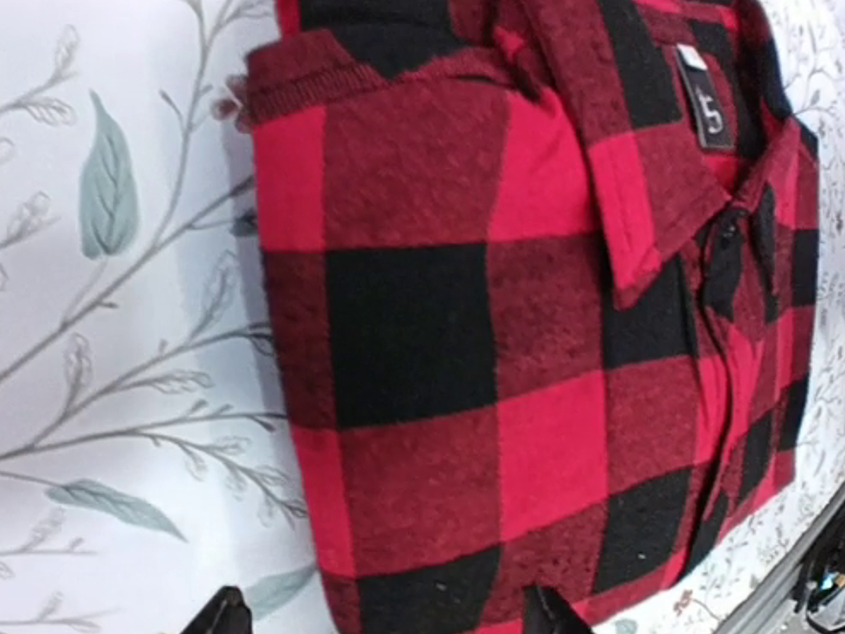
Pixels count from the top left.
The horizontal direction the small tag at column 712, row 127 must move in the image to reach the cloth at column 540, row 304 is left.
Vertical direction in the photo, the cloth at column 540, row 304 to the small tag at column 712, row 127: up.
